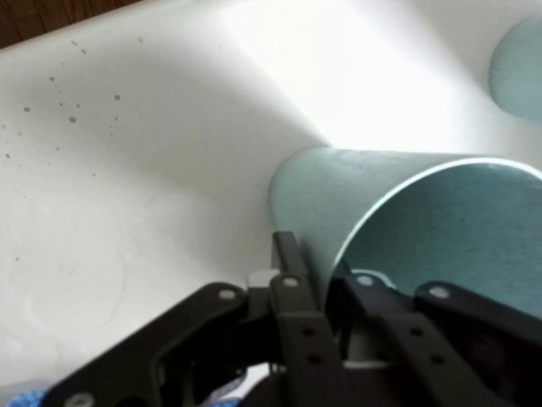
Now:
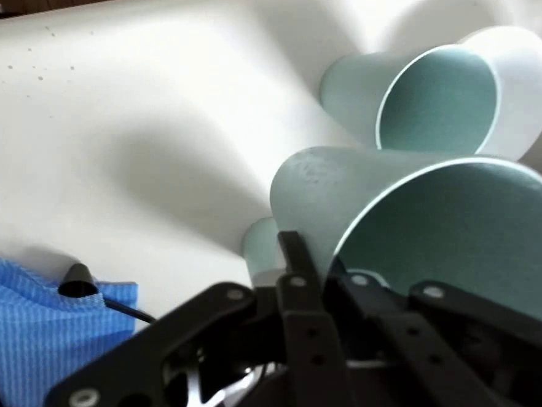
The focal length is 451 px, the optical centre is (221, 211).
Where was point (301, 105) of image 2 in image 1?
[463, 103]
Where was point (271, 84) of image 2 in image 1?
[415, 77]
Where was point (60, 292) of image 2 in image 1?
out of view
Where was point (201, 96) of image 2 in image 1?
[313, 112]
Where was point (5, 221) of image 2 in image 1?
[45, 336]
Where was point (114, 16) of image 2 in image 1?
[173, 8]
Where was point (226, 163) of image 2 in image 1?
hidden
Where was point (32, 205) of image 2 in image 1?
[82, 307]
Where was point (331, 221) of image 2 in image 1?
moved
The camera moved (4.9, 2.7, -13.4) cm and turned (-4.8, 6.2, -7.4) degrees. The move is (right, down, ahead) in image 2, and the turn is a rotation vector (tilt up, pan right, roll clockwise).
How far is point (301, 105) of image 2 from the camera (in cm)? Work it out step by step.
Same point in image 1: (463, 103)
Lens distortion: small
Corrected for the turn = (463, 103) rotated by (4.8, -6.2, 7.4) degrees = (421, 97)
Parallax in x = 421 - 301 = 120 px
Pixels from centre = 421 - 221 = 200 px
Depth = (focal length × move right - pixels from centre × move ahead) / parallax = (451 × 4.9 - 200 × (-13.4)) / 120 = (2209.9 - (-2680)) / 120 = 4889.9 / 120 = 40.7 cm
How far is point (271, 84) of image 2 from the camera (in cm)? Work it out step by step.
Same point in image 1: (415, 77)
Lens distortion: small
Corrected for the turn = (415, 77) rotated by (4.8, -6.2, 7.4) degrees = (381, 64)
Parallax in x = 381 - 271 = 110 px
Pixels from centre = 381 - 221 = 160 px
Depth = (focal length × move right - pixels from centre × move ahead) / parallax = (451 × 4.9 - 160 × (-13.4)) / 110 = (2209.9 - (-2144)) / 110 = 4353.9 / 110 = 39.6 cm
